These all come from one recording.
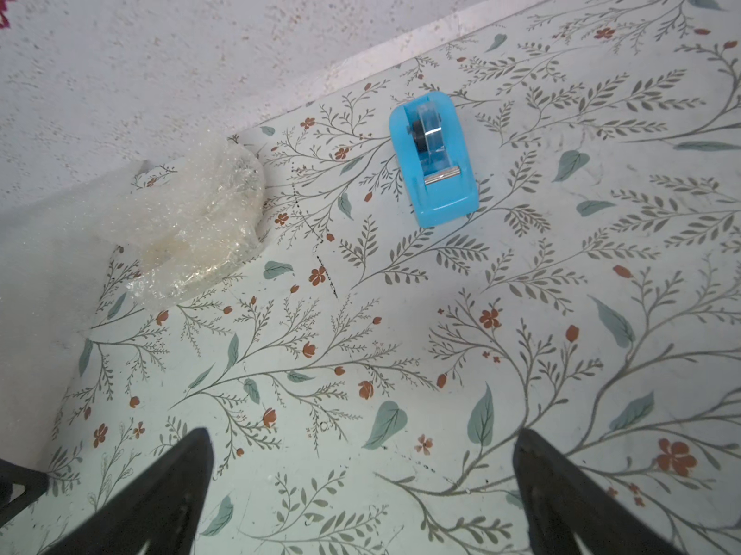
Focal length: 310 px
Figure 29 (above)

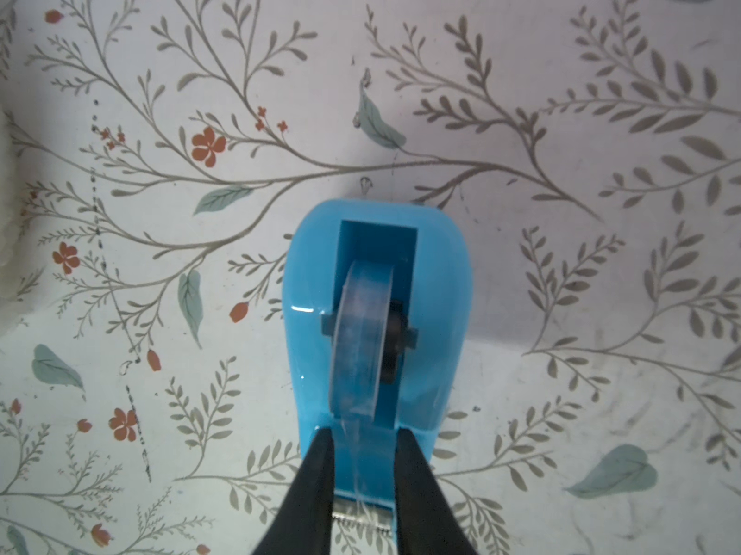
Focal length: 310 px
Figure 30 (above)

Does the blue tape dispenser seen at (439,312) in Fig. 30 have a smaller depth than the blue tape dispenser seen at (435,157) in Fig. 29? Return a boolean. true
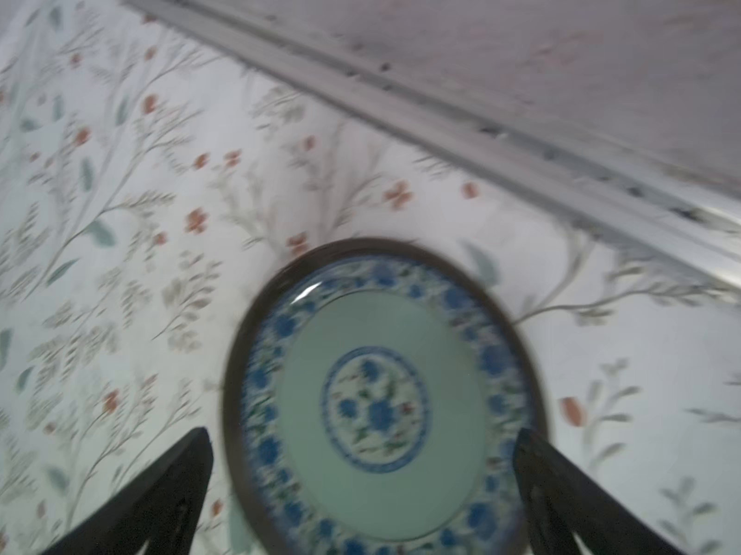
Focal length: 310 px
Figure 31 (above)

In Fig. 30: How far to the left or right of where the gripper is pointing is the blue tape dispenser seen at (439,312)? right by 2.0cm
